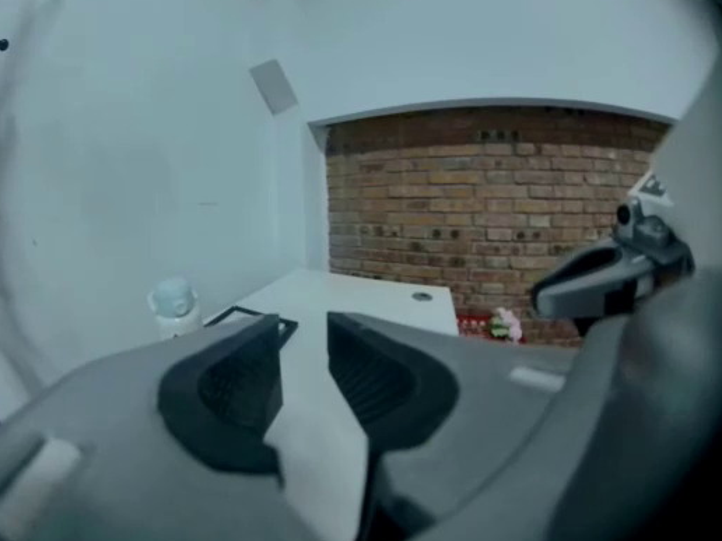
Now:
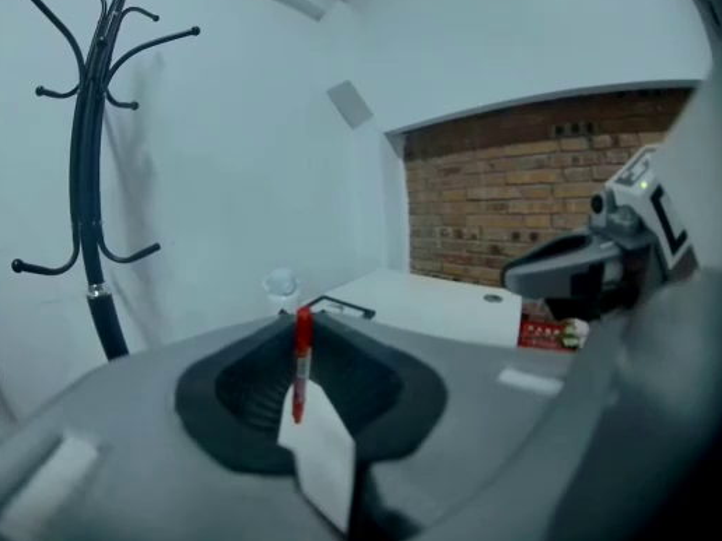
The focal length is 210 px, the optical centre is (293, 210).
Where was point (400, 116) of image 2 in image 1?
[326, 108]
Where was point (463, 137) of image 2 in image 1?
[388, 135]
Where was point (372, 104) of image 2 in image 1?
[299, 89]
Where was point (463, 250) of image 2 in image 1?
[384, 248]
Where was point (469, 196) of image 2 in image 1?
[390, 194]
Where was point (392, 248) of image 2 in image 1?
[311, 246]
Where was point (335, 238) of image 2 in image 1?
[248, 236]
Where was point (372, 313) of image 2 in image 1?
[295, 324]
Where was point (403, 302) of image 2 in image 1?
[328, 307]
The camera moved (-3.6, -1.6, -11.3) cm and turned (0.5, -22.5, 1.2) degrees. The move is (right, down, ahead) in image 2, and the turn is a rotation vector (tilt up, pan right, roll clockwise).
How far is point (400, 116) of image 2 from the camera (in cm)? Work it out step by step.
In image 1: (326, 108)
Lens distortion: too large to triangulate
Estimated depth: about 80.2 cm
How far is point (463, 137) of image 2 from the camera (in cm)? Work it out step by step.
In image 1: (388, 135)
Lens distortion: too large to triangulate
Estimated depth: about 73.7 cm
